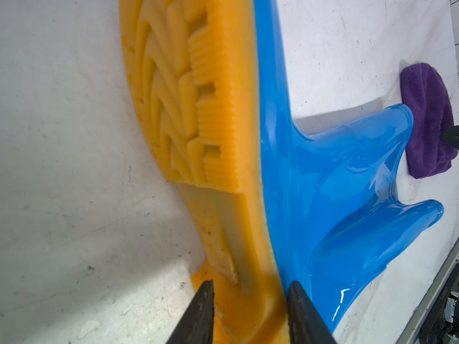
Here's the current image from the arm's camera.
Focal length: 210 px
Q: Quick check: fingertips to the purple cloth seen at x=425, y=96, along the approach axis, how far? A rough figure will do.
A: 25 centimetres
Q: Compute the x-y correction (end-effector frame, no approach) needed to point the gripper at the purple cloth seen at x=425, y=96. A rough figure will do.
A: right: 27 centimetres and up: 4 centimetres
